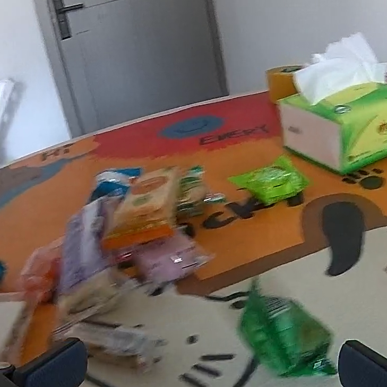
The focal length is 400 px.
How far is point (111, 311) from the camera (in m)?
0.261
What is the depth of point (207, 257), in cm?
26.8
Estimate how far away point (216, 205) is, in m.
0.355
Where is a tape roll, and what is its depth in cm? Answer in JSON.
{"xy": [278, 79], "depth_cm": 57.1}
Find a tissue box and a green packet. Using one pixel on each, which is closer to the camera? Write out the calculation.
Tissue box: pixel (357, 125), depth ≈ 33.5 cm
Green packet: pixel (281, 329), depth ≈ 17.0 cm
Comparison: 17.0 < 33.5
Closer: green packet
